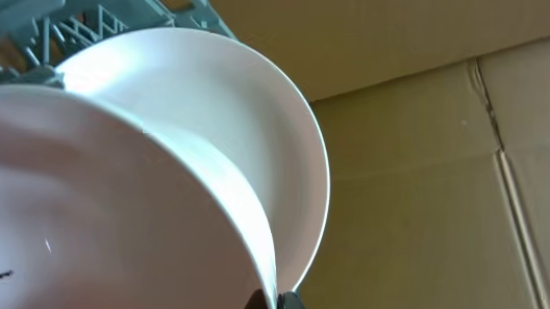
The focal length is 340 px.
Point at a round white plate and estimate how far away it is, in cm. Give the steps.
Pixel: (182, 76)
Edges: (125, 34), (324, 222)
Size in the image = sqrt((324 - 125)^2 + (222 - 34)^2) = 274 px
Actual size: about 16.1 cm
Distance = focal length * actual size / size in the image = 340 * 16.1 / 274 = 20.0 cm
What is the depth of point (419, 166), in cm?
65.3
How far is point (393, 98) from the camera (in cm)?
69.9
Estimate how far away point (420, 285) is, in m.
0.609
